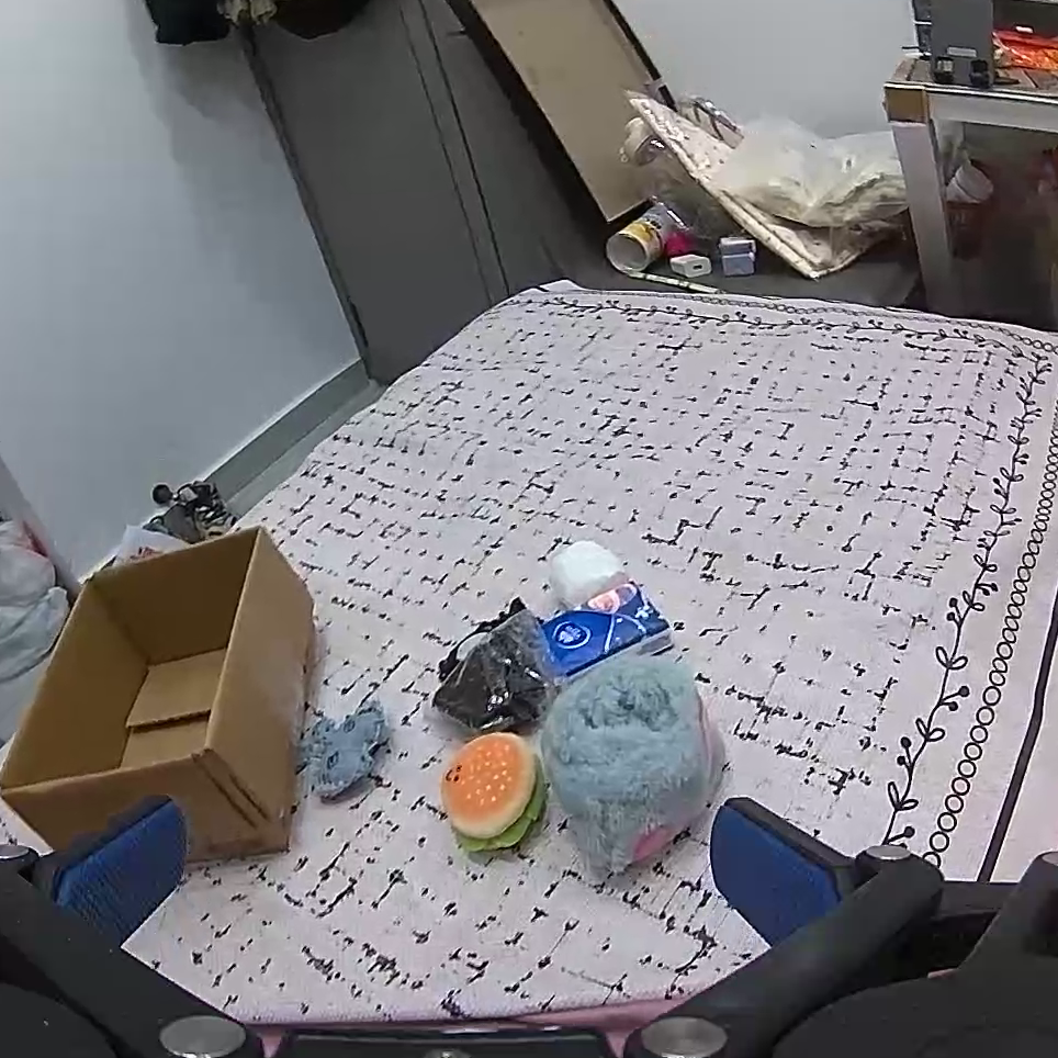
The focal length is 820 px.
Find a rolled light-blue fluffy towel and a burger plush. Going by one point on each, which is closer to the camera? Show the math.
Rolled light-blue fluffy towel: at (631, 760), depth ≈ 33.1 cm
Burger plush: at (494, 789), depth ≈ 38.2 cm
Depths: 33.1 < 38.2
Answer: rolled light-blue fluffy towel
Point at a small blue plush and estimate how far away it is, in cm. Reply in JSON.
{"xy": [346, 749], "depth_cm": 46.5}
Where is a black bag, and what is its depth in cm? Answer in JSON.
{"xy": [496, 683], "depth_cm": 43.6}
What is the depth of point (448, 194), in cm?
148.8
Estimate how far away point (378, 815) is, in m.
0.438
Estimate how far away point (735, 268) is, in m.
0.884
